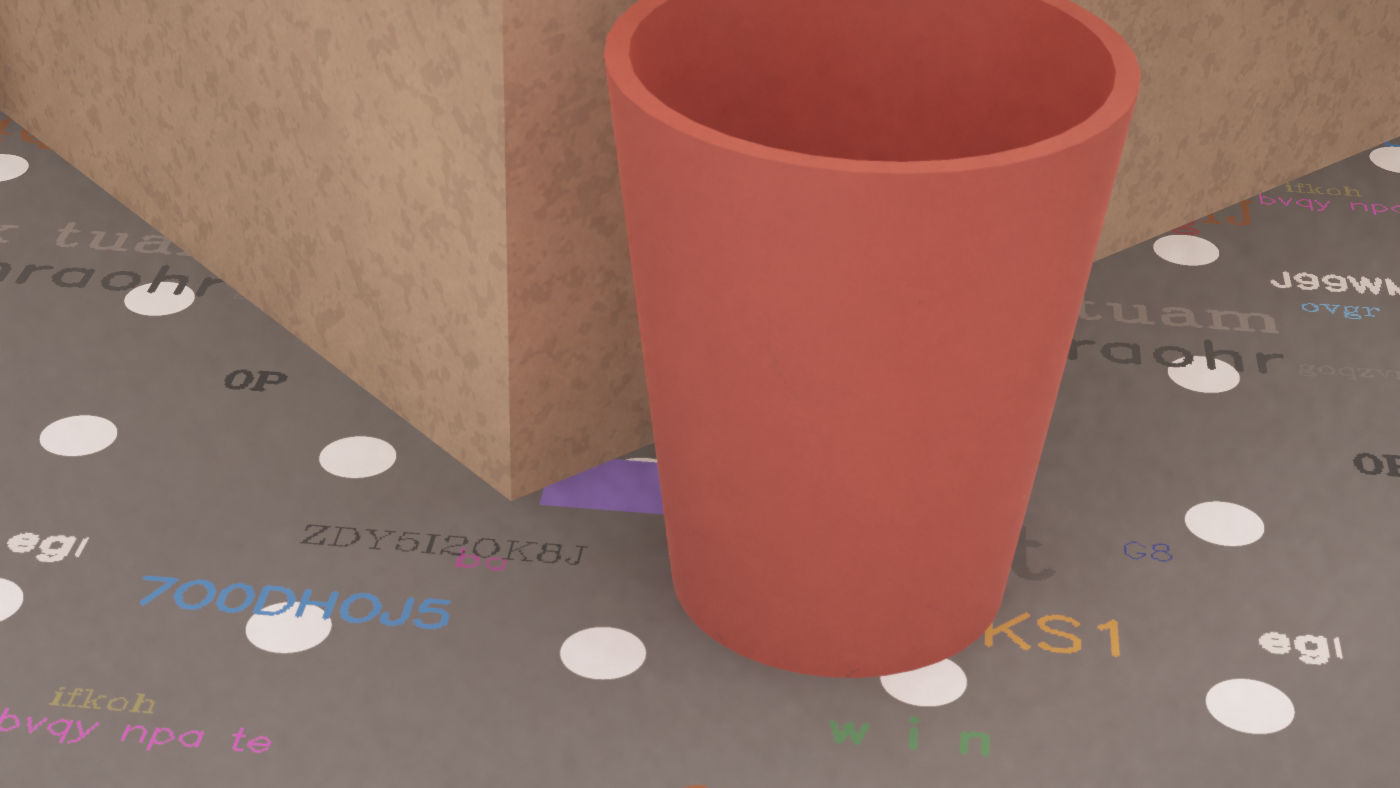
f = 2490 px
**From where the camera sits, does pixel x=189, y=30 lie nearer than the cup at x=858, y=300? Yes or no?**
No.

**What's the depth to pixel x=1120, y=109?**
11.6 in.

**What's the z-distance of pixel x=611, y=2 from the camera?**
13.1 in.

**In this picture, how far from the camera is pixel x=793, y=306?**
11.5 in.

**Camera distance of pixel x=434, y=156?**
13.7 in.

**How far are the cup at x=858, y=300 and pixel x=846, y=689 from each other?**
2.4 in.

